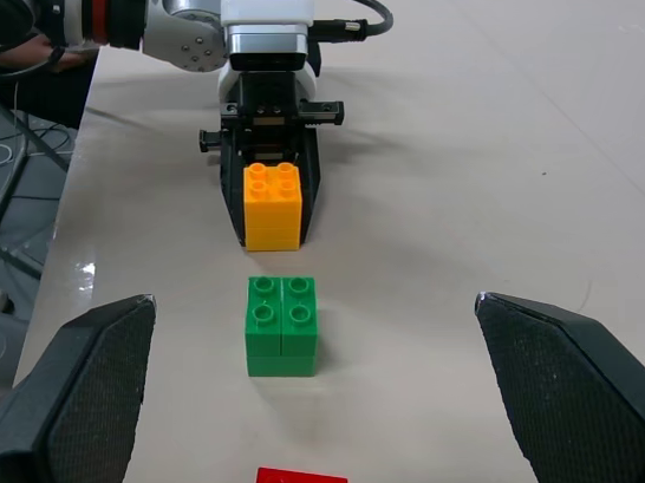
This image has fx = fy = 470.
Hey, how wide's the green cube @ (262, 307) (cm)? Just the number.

1.5

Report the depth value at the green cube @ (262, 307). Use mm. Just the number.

208

